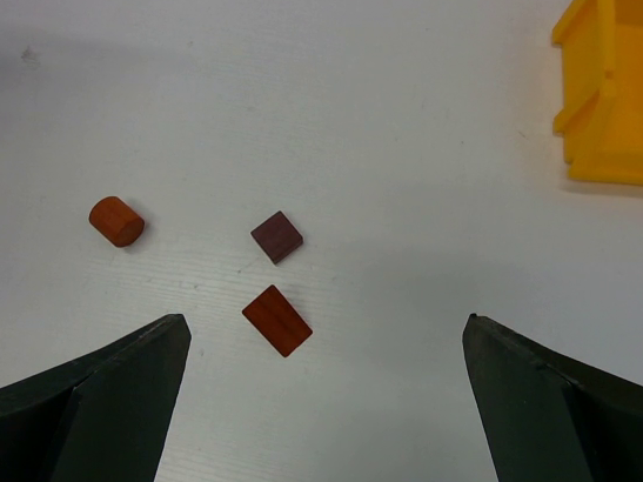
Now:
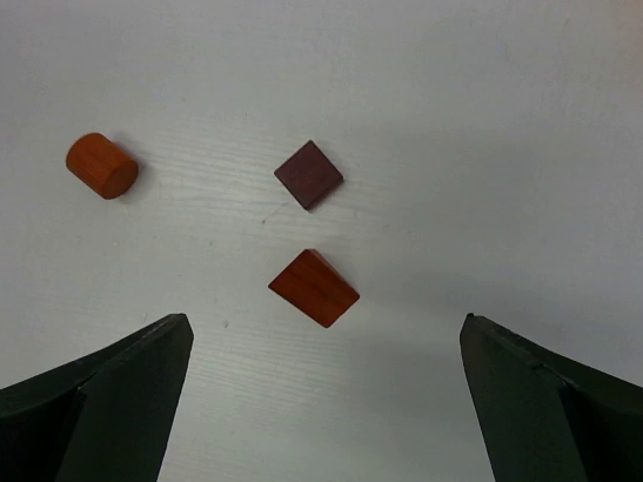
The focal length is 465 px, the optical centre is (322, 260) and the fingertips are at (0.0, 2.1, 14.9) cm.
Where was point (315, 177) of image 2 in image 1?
[281, 237]
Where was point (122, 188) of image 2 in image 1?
[130, 239]
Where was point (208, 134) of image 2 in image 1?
[201, 204]
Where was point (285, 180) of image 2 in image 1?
[258, 238]
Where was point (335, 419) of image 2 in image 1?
[289, 437]
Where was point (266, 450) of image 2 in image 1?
[227, 466]
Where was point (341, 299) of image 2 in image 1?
[297, 332]
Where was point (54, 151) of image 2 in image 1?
[78, 209]
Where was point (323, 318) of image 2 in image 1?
[283, 347]
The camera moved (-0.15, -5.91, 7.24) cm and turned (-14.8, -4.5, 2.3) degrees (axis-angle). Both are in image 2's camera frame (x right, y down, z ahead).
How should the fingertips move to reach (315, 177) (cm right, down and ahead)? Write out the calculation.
Match in image 1: (281, 237)
Lens distortion: small
Without the rotation = (281, 237) rotated by (14.8, 4.5, -2.3) degrees = (313, 114)
Parallax in y = 114 − 177 = -63 px
Pixels from centre = 114 − 260 = -146 px
Depth = (focal length × move down − pixels from centre × move ahead) / parallax = (465 × (-5.91) − (-146) × 7.24) / (-63) = (-2748.15 − (-1057.04)) / (-63) = -1691.11 / (-63) = 26.8 cm
Right of the camera = (x − centre x) × depth / focal length = (315 − 322) × 26.8 / 465 = -0.4 cm
Down from the camera = (y − centre y) × depth / focal length = (177 − 260) × 26.8 / 465 = -4.8 cm
From the fingertips = (right, down, depth) − fingertips = (-0.4, -4.8, 26.8) − (0.0, 2.1, 14.9) = (-0.4, -6.9, 11.9) cm
Is that point where the fingertips would close? no
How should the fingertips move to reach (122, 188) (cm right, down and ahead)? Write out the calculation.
Match in image 1: (130, 239)
Lens distortion: small
Without the rotation = (130, 239) rotated by (14.8, 4.5, -2.3) degrees = (161, 124)
Parallax in y = 124 − 188 = -64 px
Pixels from centre = 124 − 260 = -136 px
Depth = (focal length × move down − pixels from centre × move ahead) / parallax = (465 × (-5.91) − (-136) × 7.24) / (-64) = (-2748.15 − (-984.64)) / (-64) = -1763.51 / (-64) = 27.6 cm
Right of the camera = (x − centre x) × depth / focal length = (122 − 322) × 27.6 / 465 = -11.9 cm
Down from the camera = (y − centre y) × depth / focal length = (188 − 260) × 27.6 / 465 = -4.3 cm
From the fingertips = (right, down, depth) − fingertips = (-11.9, -4.3, 27.6) − (0.0, 2.1, 14.9) = (-11.9, -6.4, 12.7) cm
Is that point where the fingertips would close? no
